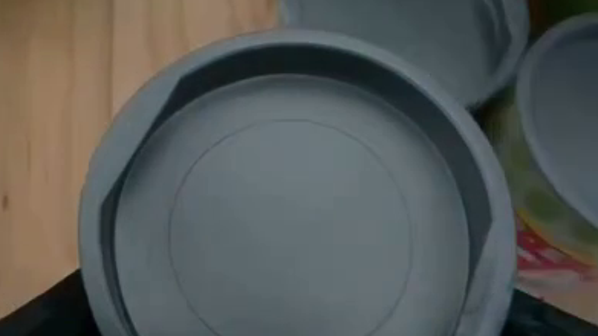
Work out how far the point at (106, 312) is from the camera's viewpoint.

~2.6 inches

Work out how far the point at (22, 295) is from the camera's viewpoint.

~10.3 inches

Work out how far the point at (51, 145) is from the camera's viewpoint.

~11.8 inches

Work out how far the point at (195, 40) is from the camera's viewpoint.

~13.7 inches

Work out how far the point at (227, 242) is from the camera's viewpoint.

~3.1 inches

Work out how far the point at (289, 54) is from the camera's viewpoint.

~3.4 inches

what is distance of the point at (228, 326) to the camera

~3.0 inches

